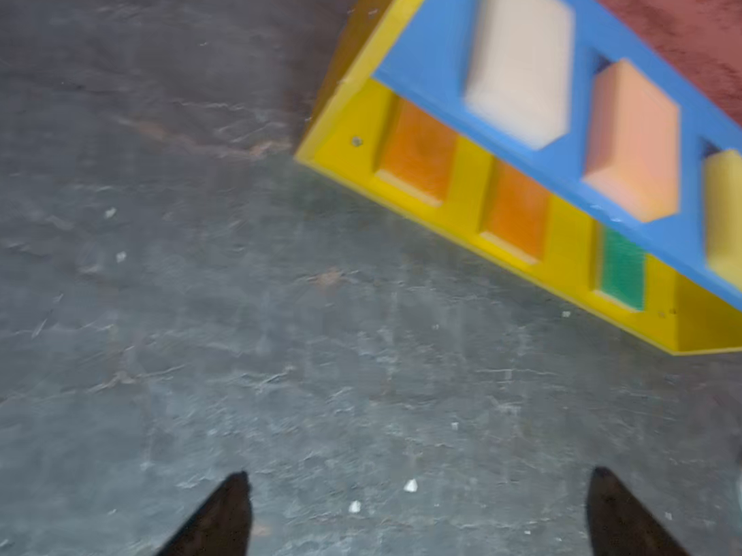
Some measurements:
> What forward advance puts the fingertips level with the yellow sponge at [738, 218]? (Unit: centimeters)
about 29.7 cm
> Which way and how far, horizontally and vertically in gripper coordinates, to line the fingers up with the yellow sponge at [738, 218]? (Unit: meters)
right 0.282 m, down 0.079 m
